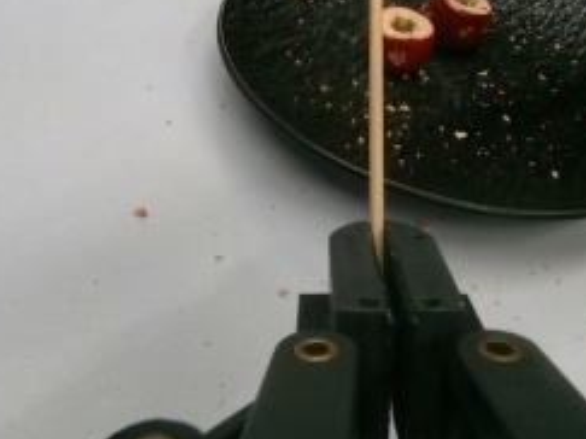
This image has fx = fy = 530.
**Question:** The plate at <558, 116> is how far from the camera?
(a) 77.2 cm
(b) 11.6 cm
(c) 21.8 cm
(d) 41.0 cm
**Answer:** c

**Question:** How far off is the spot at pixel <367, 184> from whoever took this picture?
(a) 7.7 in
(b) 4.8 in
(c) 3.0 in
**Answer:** a

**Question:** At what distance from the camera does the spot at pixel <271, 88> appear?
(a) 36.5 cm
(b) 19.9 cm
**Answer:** b

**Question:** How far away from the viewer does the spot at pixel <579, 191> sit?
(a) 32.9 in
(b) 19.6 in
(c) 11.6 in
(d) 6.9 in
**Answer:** d

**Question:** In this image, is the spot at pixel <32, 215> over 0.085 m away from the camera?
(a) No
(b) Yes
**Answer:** b

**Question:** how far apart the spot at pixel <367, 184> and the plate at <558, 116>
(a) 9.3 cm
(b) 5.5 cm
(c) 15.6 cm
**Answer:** a

